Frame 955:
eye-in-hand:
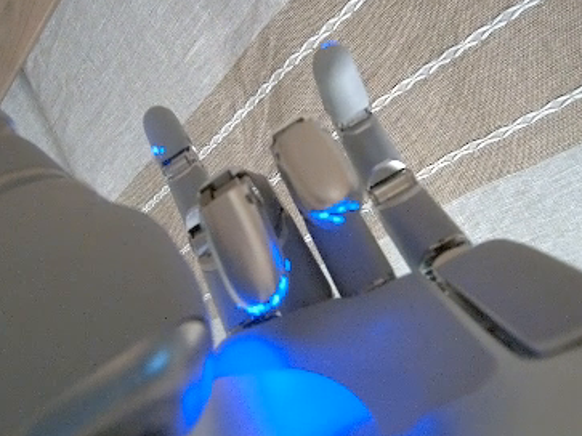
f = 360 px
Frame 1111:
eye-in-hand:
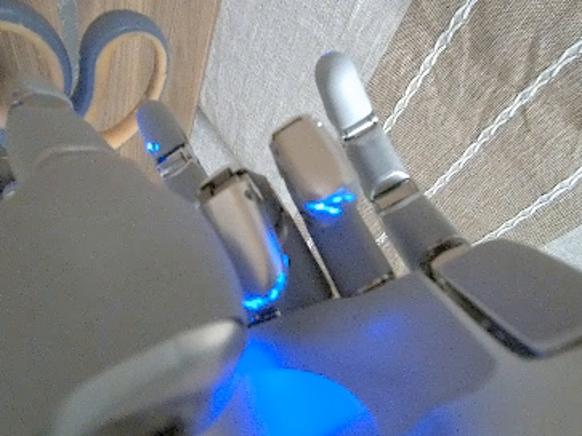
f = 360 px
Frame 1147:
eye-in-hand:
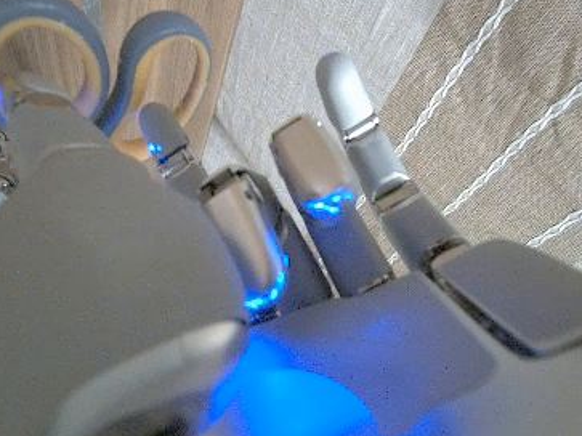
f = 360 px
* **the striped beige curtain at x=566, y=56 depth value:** 0.37 meters
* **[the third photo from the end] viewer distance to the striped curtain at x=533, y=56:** 0.39 meters
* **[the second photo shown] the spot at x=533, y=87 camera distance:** 0.41 meters
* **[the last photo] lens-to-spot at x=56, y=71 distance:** 0.29 meters
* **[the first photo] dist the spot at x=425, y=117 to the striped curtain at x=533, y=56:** 0.12 meters
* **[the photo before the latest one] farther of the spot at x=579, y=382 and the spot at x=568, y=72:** The spot at x=568, y=72
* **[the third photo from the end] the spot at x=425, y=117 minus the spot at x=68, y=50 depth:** -0.11 meters
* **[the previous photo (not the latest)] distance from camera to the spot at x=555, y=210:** 0.48 meters
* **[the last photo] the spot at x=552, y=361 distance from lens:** 0.06 meters
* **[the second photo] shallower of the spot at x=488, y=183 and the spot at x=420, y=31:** The spot at x=420, y=31
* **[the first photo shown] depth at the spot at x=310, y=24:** 0.44 meters
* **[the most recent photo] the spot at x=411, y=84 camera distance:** 0.46 meters
